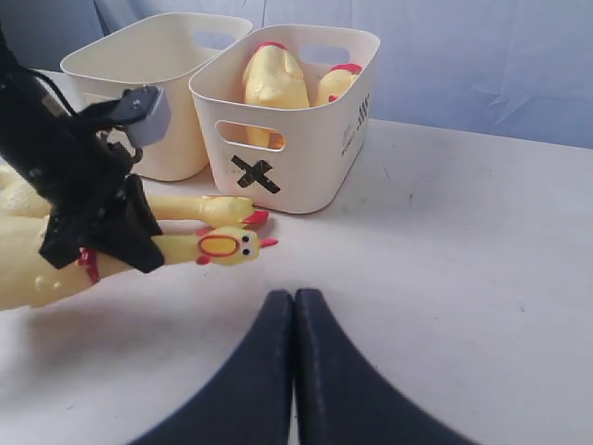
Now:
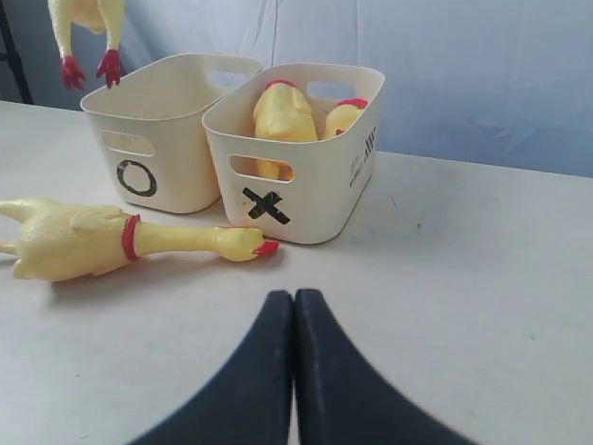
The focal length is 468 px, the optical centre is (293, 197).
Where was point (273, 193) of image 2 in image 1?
[263, 162]
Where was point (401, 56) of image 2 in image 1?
[397, 19]
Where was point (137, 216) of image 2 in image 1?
hidden
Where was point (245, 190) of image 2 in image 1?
[234, 158]
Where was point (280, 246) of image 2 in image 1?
[270, 215]
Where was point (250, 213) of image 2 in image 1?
[239, 182]
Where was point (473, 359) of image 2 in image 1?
[463, 331]
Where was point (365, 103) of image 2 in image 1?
[359, 68]
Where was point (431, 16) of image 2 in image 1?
out of view
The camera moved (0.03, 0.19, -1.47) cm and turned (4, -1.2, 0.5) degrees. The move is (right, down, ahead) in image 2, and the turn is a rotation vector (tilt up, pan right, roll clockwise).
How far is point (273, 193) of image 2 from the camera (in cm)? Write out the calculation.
In image 1: (263, 162)
Lens distortion: small
Without the rotation = (263, 162) rotated by (-4, 1.2, -0.5) degrees = (273, 195)
Shift in y = 195 - 193 = 2 px, too small to triangulate
Depth by eye ≈ 52.2 cm
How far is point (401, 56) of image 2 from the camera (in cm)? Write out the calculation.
In image 1: (397, 19)
Lens distortion: small
Without the rotation = (397, 19) rotated by (-4, 1.2, -0.5) degrees = (403, 54)
Shift in x = 403 - 401 = 2 px, too small to triangulate
Depth by eye ≈ 77.4 cm
